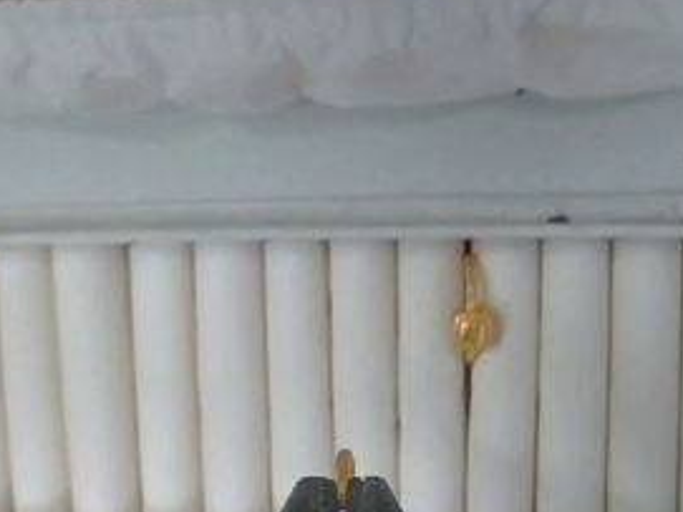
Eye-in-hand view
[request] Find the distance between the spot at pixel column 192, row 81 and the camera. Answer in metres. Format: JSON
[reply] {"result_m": 0.172}
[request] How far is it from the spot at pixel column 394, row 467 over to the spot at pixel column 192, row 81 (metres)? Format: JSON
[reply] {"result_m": 0.085}
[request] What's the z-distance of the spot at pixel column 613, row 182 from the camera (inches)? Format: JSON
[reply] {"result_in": 7.6}
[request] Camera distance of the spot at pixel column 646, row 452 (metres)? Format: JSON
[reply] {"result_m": 0.202}
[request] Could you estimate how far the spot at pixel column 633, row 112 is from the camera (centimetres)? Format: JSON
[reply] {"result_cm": 19.1}
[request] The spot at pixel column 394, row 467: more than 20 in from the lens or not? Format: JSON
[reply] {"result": false}
